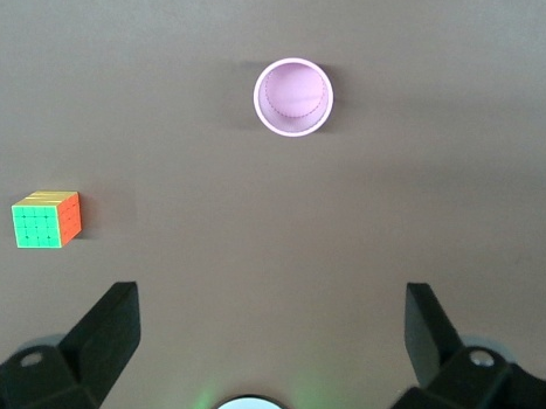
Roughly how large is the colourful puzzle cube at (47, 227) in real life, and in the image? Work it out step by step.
Actual span ≈ 8.0 cm
Edges: (47, 191), (47, 247)
Apparent span = 247 - 191 = 56 px
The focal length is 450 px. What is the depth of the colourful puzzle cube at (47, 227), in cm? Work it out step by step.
Depth = focal length · actual span / apparent span = 450 · 8.0 / 56 = 64.3 cm
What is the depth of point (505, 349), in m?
0.695
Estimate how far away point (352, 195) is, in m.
0.642
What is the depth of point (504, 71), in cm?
60.6
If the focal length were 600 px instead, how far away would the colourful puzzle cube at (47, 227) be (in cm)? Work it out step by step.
Depth = focal length · actual span / apparent span = 600 · 8.0 / 56 = 85.7 cm
